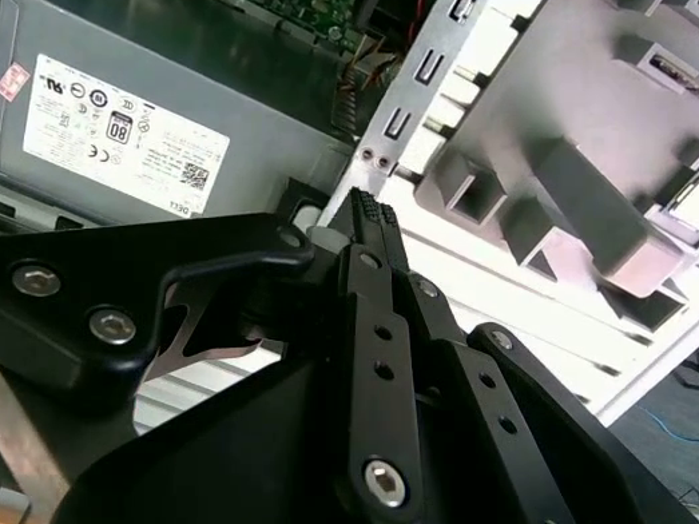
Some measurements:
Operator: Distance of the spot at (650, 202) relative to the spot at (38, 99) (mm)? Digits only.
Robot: 379
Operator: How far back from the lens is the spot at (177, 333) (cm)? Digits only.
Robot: 9.6
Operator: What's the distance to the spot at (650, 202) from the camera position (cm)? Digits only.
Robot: 37.9
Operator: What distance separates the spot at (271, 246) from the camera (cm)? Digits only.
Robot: 10.9
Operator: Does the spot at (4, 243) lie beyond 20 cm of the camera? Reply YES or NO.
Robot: NO.
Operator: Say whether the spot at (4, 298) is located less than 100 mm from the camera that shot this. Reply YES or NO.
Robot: YES.
